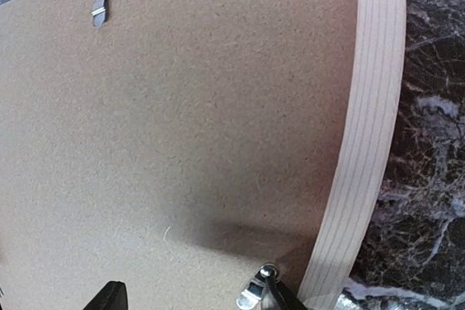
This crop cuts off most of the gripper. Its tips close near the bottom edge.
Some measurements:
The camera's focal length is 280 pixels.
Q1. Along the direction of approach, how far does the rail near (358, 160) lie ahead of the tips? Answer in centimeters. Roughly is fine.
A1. About 1 cm

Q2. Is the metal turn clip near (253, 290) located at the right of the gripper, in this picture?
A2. Yes

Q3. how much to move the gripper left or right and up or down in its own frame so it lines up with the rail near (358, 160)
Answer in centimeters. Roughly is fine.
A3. Right: 5 cm, up: 5 cm

